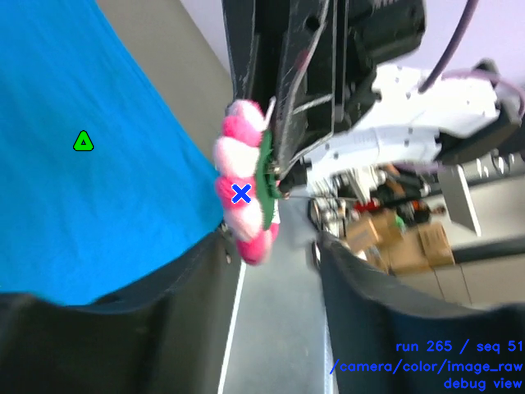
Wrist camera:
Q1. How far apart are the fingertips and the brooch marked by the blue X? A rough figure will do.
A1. About 5 cm

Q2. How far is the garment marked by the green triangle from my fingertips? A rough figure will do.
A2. About 28 cm

